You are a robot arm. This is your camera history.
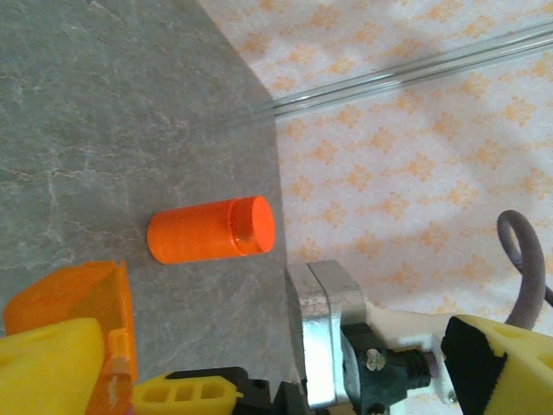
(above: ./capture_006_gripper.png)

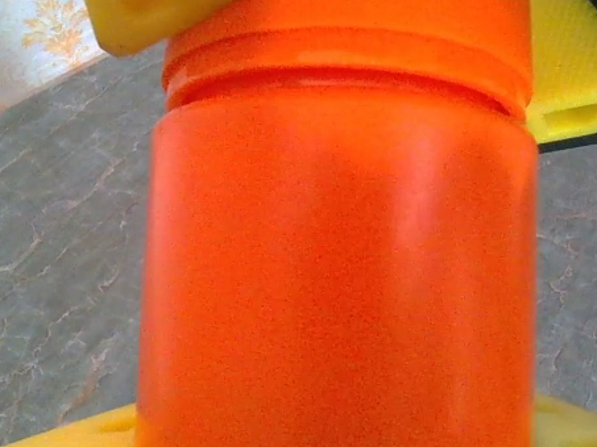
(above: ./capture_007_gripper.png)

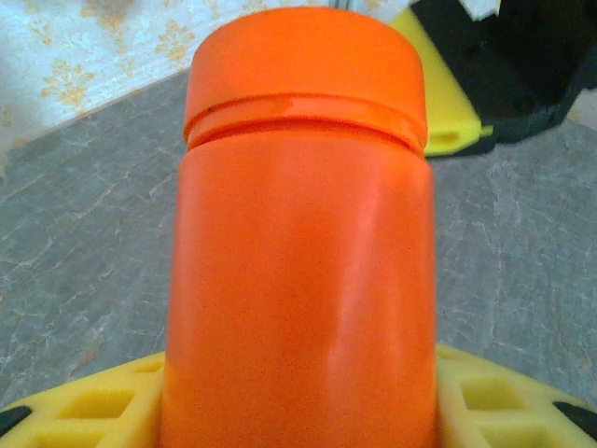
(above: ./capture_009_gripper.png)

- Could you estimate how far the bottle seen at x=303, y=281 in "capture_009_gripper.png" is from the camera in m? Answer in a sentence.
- The depth is 0.053 meters.
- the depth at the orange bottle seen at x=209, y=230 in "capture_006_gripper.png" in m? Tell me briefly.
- Roughly 0.292 meters from the viewpoint.
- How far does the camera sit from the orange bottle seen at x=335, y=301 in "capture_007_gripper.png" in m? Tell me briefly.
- Estimated at 0.054 meters.
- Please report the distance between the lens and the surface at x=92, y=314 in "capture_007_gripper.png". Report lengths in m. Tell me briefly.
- Estimated at 0.304 meters.
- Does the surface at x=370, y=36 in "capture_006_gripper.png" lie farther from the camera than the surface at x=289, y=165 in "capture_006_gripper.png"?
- no
